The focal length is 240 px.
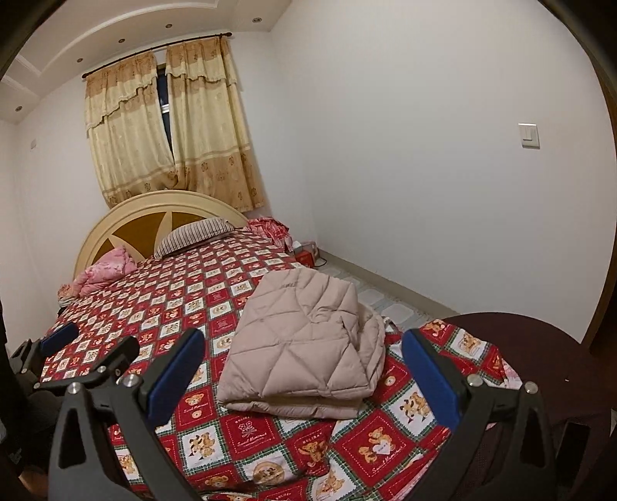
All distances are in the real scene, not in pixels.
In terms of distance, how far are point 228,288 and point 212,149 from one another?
1.491 m

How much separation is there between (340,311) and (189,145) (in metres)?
1.972

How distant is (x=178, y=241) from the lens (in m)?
1.560

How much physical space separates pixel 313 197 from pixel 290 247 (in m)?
0.580

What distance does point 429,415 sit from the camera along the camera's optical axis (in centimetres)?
27.3

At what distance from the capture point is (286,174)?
83.62 inches

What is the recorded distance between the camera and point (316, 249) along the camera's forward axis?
246.1 cm

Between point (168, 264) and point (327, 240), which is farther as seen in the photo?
point (327, 240)

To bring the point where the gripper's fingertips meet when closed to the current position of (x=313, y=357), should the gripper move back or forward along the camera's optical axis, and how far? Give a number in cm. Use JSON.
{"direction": "forward", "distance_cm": 19.5}

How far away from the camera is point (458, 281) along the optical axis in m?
1.075

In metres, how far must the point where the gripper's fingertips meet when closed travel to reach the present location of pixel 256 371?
0.245

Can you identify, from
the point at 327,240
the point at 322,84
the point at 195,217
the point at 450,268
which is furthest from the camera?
the point at 327,240

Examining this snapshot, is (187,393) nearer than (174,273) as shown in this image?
Yes

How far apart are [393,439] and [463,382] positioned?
28.3 cm

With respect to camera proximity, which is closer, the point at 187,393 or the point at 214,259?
the point at 187,393

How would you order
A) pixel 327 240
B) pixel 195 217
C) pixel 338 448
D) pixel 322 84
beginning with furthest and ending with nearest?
pixel 327 240 > pixel 195 217 > pixel 322 84 > pixel 338 448

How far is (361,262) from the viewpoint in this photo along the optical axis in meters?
1.870

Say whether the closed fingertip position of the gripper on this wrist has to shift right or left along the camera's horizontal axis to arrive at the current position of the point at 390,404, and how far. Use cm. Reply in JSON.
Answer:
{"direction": "right", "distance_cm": 13.7}

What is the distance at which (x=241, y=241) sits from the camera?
5.036 feet

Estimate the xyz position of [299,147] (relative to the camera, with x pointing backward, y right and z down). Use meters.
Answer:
(-2.054, -0.035, -1.109)

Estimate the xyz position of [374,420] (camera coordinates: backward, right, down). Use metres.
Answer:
(-0.293, 0.108, 0.233)

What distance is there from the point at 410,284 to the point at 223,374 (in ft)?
4.484

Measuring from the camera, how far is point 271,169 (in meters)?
2.054

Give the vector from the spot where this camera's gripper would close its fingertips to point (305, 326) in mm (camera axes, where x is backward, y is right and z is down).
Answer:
(-256, 3, 64)

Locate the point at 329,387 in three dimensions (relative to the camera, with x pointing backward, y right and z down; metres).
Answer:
(-0.302, 0.037, 0.169)

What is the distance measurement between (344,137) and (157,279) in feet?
4.882

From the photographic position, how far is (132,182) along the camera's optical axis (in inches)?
61.88
